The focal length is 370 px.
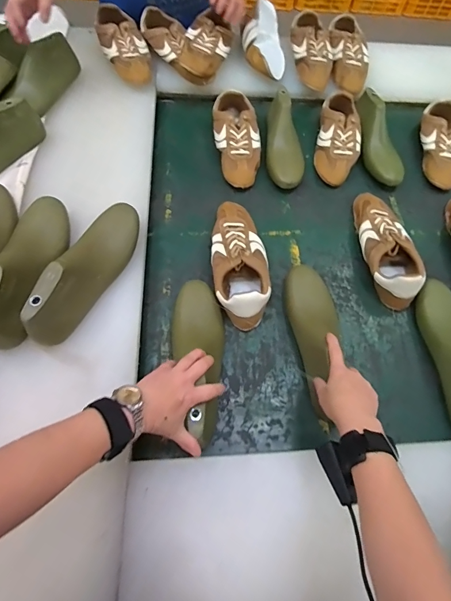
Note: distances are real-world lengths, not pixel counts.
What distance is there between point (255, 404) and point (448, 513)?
0.302 m

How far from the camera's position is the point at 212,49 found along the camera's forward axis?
0.870 meters

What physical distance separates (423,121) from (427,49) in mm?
375

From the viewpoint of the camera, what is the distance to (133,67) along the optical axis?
0.852 metres

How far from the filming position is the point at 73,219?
688mm

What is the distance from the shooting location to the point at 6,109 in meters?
0.690

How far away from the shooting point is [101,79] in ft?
2.858

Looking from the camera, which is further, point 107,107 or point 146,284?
point 107,107

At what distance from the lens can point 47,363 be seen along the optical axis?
59.4 cm

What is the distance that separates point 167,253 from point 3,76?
52.1cm

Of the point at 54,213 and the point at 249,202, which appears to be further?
the point at 249,202

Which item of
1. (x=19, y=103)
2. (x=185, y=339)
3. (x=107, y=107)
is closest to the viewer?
(x=185, y=339)

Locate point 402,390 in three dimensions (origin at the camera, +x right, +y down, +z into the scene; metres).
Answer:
(0.313, 0.157, 0.653)

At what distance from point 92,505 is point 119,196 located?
53.5 cm

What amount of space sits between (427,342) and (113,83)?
0.911 m

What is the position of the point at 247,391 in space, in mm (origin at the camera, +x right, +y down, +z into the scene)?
(39, 153, 644)

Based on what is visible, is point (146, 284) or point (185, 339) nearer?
point (185, 339)

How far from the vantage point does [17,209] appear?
0.684 metres

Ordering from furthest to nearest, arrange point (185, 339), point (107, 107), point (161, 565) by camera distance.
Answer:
point (107, 107), point (185, 339), point (161, 565)

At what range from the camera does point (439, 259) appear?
0.769m

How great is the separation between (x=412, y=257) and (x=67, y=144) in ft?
2.509

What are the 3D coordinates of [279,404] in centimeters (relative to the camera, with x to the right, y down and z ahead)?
(9.3, 17.3, 63.7)

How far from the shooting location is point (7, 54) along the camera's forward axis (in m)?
0.757
